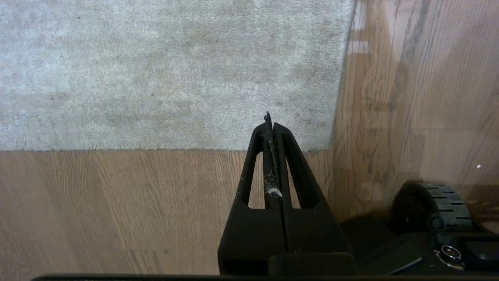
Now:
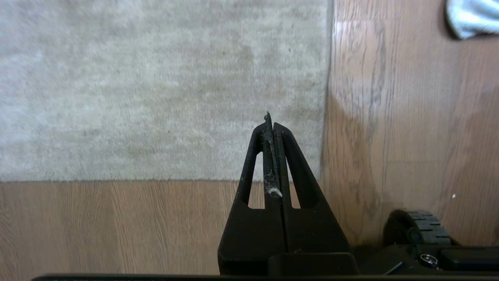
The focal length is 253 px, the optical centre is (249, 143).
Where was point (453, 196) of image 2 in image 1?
[478, 166]
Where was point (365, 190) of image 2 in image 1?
[380, 160]
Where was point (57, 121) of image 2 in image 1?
[14, 82]
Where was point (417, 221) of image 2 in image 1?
[437, 199]
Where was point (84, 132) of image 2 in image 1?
[50, 95]
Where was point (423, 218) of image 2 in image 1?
[443, 196]
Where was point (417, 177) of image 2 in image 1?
[441, 146]
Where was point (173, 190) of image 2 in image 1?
[164, 160]
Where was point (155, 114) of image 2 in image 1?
[133, 74]
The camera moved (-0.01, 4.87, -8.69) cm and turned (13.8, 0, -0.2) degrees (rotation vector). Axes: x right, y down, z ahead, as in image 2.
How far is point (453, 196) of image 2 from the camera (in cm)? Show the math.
In image 1: (478, 166)
Lens distortion: small
Corrected for the turn = (478, 166) rotated by (-13.8, 0, 0.2) degrees = (490, 231)
Parallax in x = 490 - 453 = 37 px
Pixels from centre = 490 - 249 = 241 px
Depth = (focal length · move right - pixels from centre · move ahead) / parallax = (253 · (-0.01) - 241 · (-8.69)) / 37 = (-2.53 - (-2094.29)) / 37 = 2091.76 / 37 = 56.5 cm
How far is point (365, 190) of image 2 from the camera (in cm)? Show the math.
In image 1: (380, 160)
Lens distortion: small
Corrected for the turn = (380, 160) rotated by (-13.8, 0, 0.2) degrees = (386, 224)
Parallax in y = 224 - 190 = 34 px
Pixels from centre = 224 - 143 = 81 px
Depth = (focal length · move down - pixels from centre · move ahead) / parallax = (253 · 4.87 - 81 · (-8.69)) / 34 = (1232.11 - (-703.89)) / 34 = 1936 / 34 = 56.9 cm
